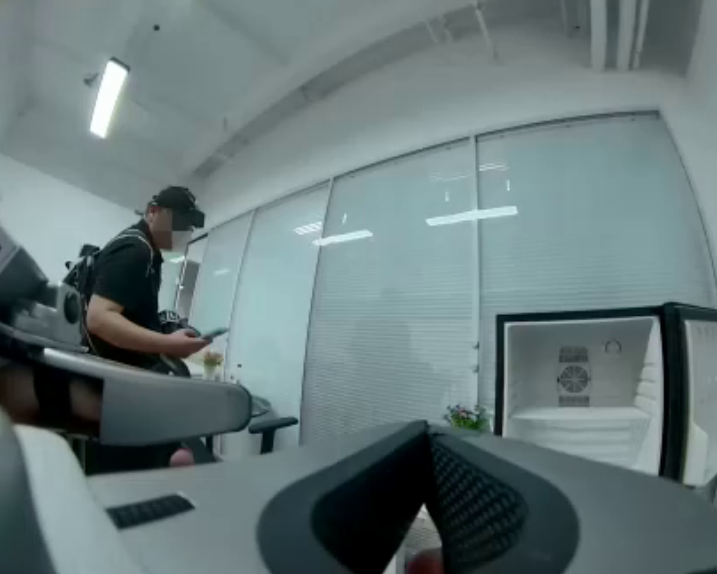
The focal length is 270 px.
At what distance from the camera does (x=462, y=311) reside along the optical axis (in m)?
1.165

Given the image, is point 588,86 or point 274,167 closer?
point 588,86

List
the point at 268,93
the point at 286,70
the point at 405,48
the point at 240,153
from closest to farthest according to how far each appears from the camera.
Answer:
the point at 405,48, the point at 286,70, the point at 268,93, the point at 240,153

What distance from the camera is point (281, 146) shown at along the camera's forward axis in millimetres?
2800

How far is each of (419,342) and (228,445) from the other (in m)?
2.007

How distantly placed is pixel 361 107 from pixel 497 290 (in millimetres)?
1990

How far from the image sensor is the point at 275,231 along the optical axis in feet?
7.754

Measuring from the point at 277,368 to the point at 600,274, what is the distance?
6.558ft

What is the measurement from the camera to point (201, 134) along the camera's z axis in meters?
3.217

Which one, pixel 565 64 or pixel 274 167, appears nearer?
pixel 565 64

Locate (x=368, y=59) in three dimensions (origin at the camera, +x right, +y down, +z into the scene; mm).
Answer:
(-15, -2083, 2048)

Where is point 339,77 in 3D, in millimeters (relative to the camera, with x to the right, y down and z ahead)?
(-277, -2049, 2287)

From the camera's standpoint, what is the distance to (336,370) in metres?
1.555

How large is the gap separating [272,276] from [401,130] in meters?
1.492

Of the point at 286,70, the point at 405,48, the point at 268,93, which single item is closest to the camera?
the point at 405,48

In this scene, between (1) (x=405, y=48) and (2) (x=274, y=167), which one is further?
(2) (x=274, y=167)

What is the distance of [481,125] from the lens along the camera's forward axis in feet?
4.365

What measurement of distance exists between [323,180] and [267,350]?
1384 mm

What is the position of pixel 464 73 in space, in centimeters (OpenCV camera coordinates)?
(67.9, -155.6, 151.6)

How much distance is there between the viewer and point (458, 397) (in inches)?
42.38

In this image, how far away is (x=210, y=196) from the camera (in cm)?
388.5

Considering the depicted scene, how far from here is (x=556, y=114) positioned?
1040 millimetres

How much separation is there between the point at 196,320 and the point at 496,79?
3705mm
